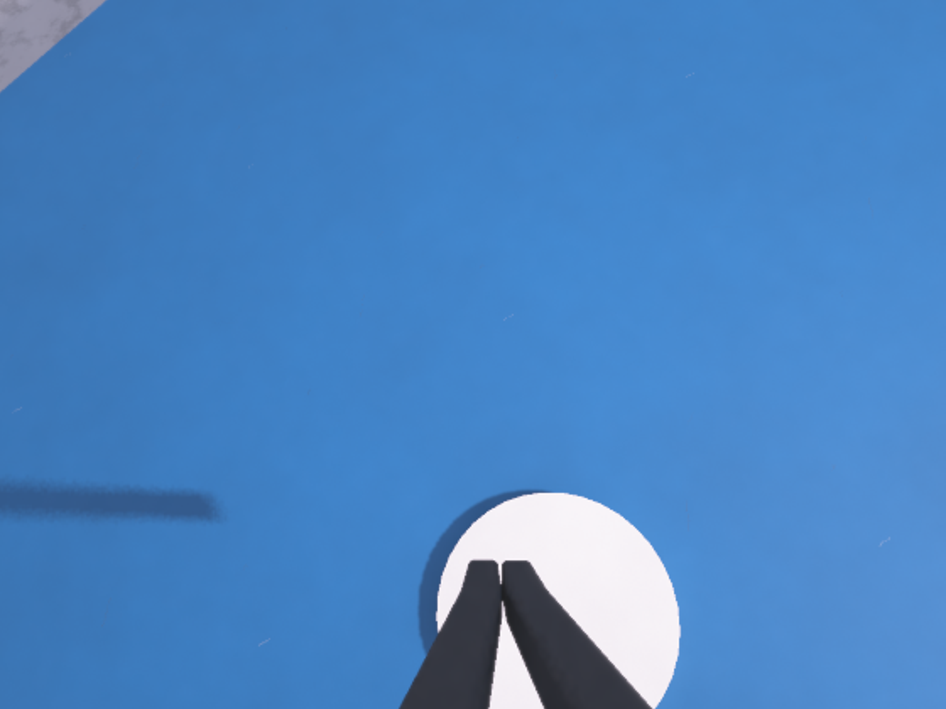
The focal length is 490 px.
Forward distance along the gripper's axis, fingertips to the coaster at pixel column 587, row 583 (cm)? Just the number.
5.2

I need to line up with the spot at pixel column 193, row 578. How far sideways (cm)? Just the number. Positive means right.
-13.3

Tool tip moves 7 cm along its heading. Still short of the spot at pixel column 906, row 174 afterwards?
Yes.

